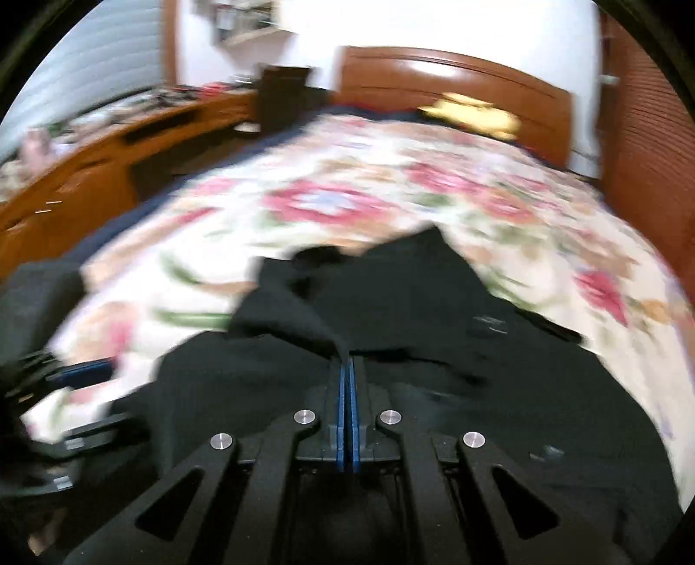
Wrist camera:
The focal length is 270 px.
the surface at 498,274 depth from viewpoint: 12.7 in
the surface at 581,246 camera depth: 15.2 in
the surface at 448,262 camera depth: 12.1 in
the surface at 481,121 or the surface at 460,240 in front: The surface at 460,240
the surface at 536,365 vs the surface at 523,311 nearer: The surface at 536,365
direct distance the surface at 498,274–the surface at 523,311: 3.1 in
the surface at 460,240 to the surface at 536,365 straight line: 9.1 in
